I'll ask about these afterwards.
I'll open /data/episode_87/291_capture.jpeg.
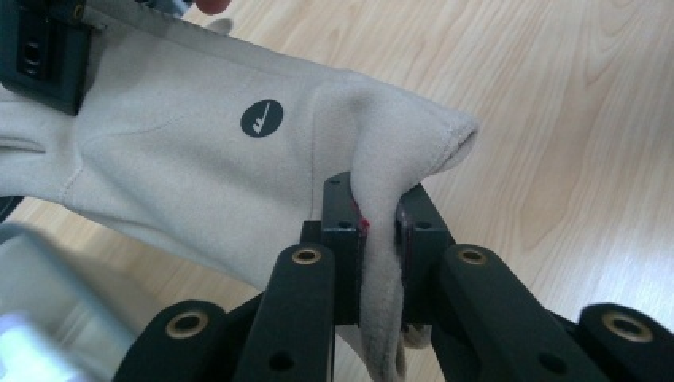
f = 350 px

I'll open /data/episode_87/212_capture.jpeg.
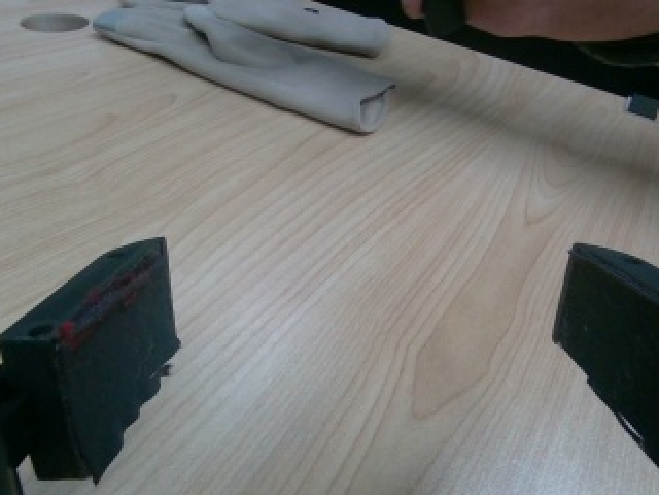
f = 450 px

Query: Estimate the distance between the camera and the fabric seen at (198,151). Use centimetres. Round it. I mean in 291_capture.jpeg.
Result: Approximately 14 centimetres.
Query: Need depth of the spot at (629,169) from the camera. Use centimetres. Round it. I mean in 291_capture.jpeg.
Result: That's 20 centimetres.
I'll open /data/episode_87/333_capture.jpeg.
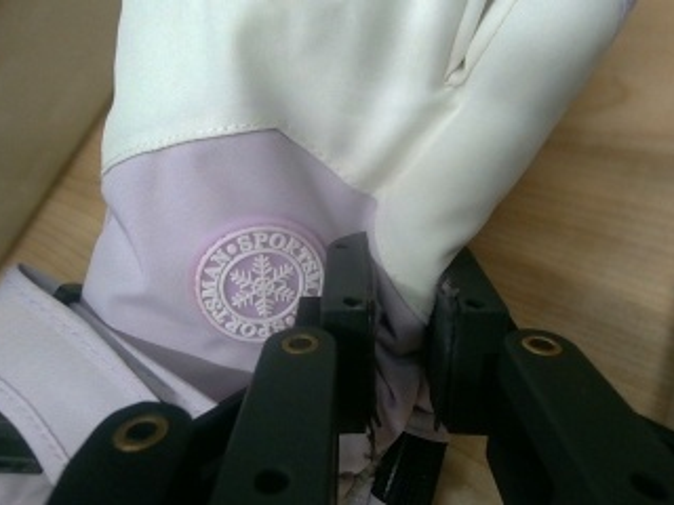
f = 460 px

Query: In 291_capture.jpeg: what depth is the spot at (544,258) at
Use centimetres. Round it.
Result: Roughly 19 centimetres from the viewpoint.
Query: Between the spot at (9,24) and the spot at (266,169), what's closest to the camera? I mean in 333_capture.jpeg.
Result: The spot at (266,169).
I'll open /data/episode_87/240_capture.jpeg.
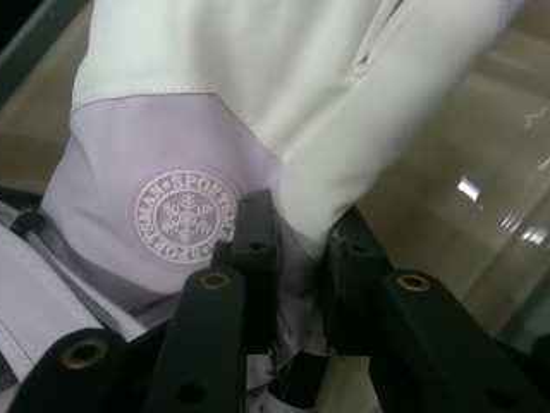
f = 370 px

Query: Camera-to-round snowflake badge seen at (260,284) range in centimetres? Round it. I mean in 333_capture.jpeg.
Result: 9 centimetres.
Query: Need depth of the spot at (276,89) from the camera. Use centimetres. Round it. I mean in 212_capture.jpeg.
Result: That's 29 centimetres.
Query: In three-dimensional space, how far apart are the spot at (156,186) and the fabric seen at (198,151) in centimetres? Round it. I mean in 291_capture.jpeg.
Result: Estimated: 2 centimetres.
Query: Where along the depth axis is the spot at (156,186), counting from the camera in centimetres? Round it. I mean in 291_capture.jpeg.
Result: Maybe 14 centimetres.
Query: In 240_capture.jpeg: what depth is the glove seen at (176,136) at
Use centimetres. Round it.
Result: About 9 centimetres.
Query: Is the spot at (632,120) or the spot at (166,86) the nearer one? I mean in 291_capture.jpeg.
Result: The spot at (166,86) is closer.
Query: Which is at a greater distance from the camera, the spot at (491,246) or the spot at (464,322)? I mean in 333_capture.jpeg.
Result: It would be the spot at (491,246).
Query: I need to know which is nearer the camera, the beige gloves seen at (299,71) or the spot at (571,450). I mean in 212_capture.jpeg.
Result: The spot at (571,450) is in front.
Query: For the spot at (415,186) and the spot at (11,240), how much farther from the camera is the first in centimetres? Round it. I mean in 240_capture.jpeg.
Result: Around 8 centimetres deeper.
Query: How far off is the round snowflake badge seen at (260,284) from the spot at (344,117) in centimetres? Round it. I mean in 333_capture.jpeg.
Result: I'd say 4 centimetres.
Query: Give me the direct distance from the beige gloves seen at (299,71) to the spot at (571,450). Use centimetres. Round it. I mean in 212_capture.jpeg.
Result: Just about 27 centimetres.
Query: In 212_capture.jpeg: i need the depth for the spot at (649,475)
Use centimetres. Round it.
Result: Estimated at 13 centimetres.
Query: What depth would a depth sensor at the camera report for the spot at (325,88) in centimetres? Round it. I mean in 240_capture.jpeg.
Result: I'd estimate 9 centimetres.
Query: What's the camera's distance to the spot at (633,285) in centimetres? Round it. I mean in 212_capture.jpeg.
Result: The depth is 8 centimetres.
